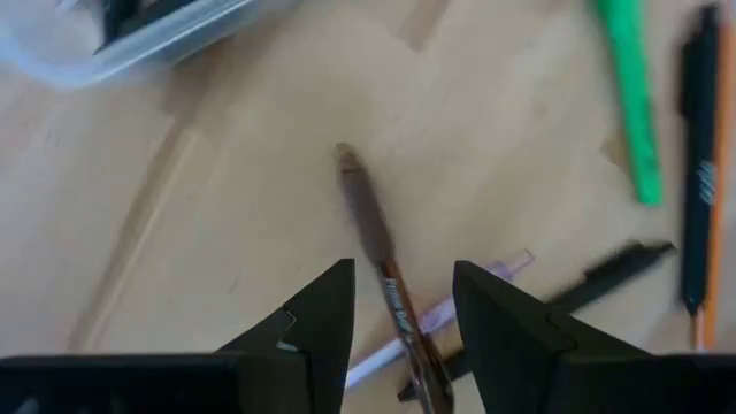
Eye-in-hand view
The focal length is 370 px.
### Measure the sideways offset of the pale pen at <441, 315> from the jaws.
About 0.8 inches to the right, I think.

### Operator question: how far should I jog the arm left/right and up/down to center on the black pen at <598, 285>?
Translate 3.9 inches to the right and 1.6 inches down.

### To point directly at the pale pen at <441, 315>, which way does the arm need to shift in the wrist camera view, upward or downward?
Move the hand down.

### how much distance between gripper fingers and the brown pencil at <370, 224>
The brown pencil at <370, 224> is 1.7 inches away.

